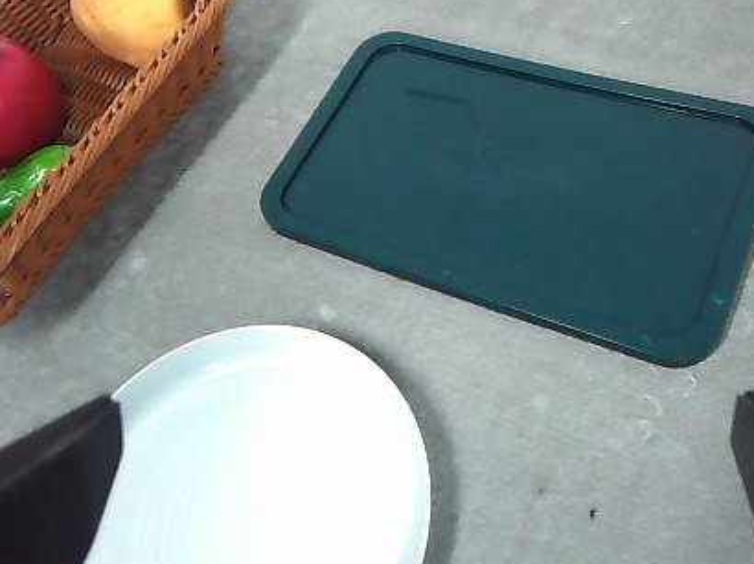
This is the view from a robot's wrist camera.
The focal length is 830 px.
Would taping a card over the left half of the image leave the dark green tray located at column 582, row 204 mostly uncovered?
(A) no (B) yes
B

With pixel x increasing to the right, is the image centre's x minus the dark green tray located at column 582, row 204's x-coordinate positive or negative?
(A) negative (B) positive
A

